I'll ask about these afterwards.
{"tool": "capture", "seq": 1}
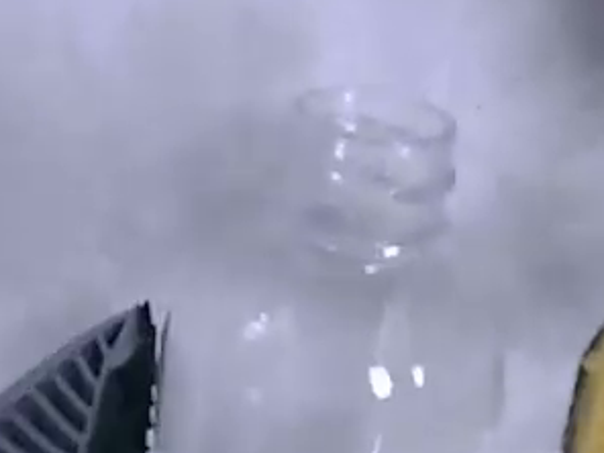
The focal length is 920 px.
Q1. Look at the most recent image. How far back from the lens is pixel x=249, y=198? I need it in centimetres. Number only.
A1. 12.6

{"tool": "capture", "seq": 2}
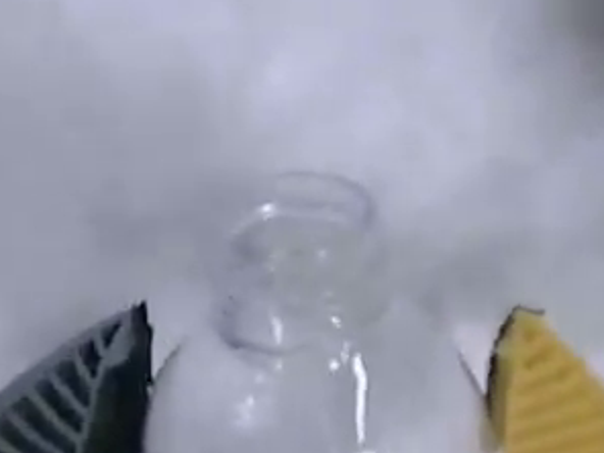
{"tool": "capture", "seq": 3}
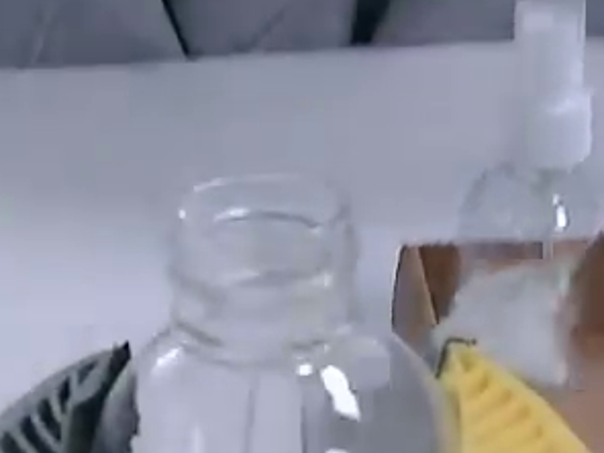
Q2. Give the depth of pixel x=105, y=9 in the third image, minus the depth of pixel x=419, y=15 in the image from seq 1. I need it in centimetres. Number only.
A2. 34.4

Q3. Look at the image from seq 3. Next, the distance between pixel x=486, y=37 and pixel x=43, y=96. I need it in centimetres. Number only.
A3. 22.4

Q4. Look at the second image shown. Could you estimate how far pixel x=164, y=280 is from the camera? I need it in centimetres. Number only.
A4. 12.5

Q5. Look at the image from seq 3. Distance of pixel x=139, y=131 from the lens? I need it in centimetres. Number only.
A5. 43.0

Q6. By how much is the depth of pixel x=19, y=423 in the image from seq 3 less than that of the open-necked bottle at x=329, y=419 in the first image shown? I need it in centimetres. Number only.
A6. 3.7

